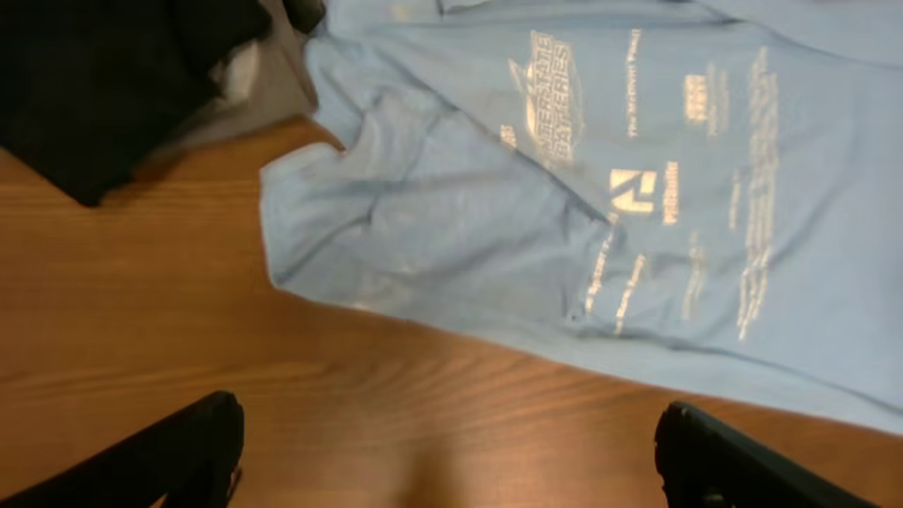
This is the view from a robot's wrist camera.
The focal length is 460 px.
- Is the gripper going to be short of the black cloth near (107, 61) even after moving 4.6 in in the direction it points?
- Yes.
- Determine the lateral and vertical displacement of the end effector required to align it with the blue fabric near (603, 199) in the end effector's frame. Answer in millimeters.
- Right 135 mm, down 65 mm.
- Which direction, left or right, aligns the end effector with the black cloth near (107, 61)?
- Left.
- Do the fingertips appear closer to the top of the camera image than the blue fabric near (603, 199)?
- No.
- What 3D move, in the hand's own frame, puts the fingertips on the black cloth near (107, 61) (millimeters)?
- Left 220 mm, up 56 mm, forward 242 mm.
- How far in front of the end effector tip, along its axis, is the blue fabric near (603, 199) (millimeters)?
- 323 mm.
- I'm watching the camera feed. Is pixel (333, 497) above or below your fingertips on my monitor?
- Below.
